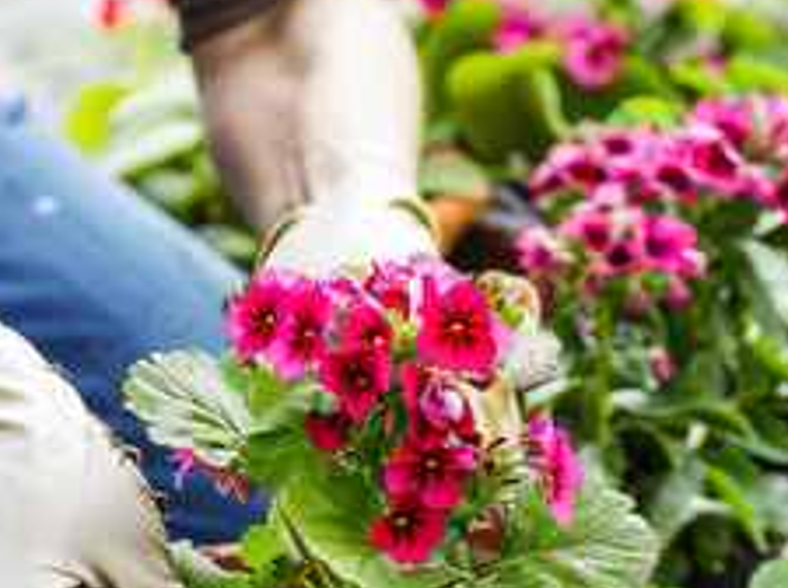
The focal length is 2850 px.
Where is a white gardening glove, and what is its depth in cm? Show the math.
Location: (401, 236)
Edges: (313, 201), (548, 379)
Span in the image = sqrt((548 - 313)**2 + (379 - 201)**2) = 295 px
Actual span ~ 11.7 cm
Distance = focal length * actual span / span in the image = 2850 * 11.7 / 295 = 113.0 cm
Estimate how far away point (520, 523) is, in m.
0.968
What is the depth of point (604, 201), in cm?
123.4
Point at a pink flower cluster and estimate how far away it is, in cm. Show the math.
Location: (401, 386)
Edges: (264, 271), (569, 523)
Span in the image = sqrt((569 - 264)**2 + (523 - 271)**2) = 396 px
Actual span ~ 12.9 cm
Distance = focal length * actual span / span in the image = 2850 * 12.9 / 396 = 92.8 cm
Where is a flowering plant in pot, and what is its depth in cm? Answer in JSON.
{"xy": [695, 316], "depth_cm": 133.2}
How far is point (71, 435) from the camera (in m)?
0.959
